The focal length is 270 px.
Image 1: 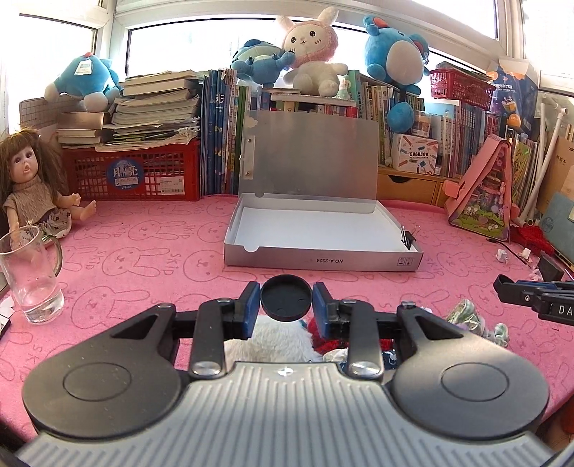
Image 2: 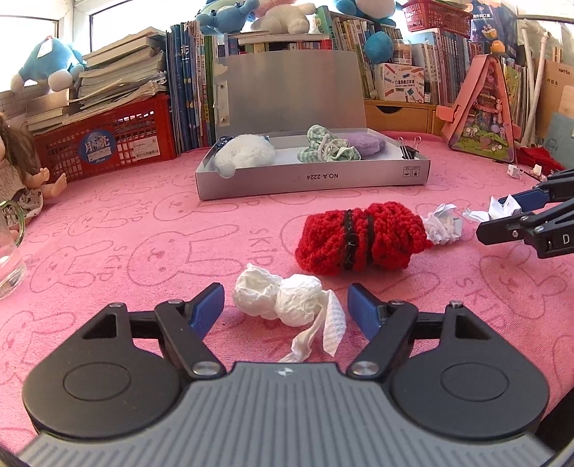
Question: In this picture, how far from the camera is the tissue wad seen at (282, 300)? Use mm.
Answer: That's 138 mm.

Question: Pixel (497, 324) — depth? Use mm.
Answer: 129 mm or so.

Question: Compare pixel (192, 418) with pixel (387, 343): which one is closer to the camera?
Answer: Closer: pixel (192, 418)

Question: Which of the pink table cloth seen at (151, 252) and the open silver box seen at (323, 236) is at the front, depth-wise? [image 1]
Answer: The pink table cloth, by the look of it.

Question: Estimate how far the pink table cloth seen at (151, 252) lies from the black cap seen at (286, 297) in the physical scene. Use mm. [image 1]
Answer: The distance is about 307 mm.

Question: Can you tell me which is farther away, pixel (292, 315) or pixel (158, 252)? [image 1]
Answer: Pixel (158, 252) is the farther one.

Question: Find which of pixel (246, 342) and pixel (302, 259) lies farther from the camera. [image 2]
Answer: Pixel (302, 259).

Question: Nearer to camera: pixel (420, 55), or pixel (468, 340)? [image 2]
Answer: Looks like pixel (468, 340).

